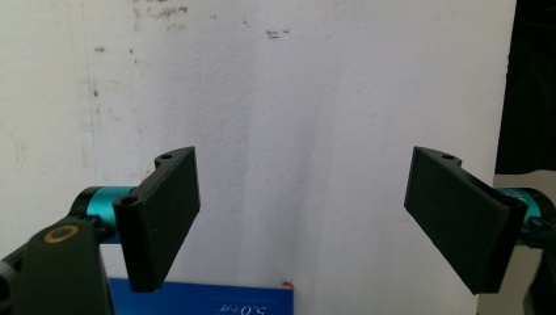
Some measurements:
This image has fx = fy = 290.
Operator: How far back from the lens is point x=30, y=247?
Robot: 2.4 in.
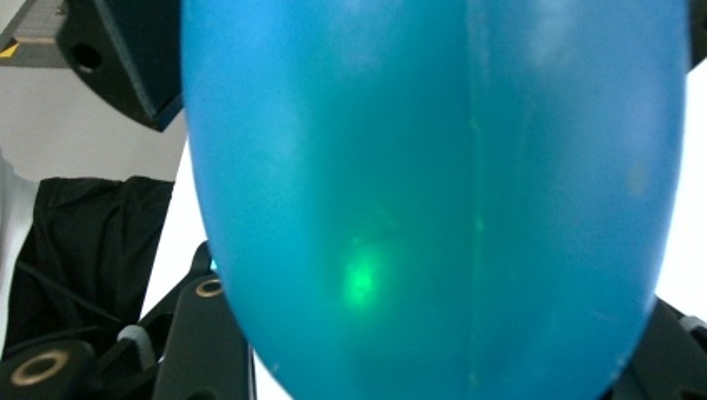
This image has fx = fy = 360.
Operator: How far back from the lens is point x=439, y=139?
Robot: 1.7 in.
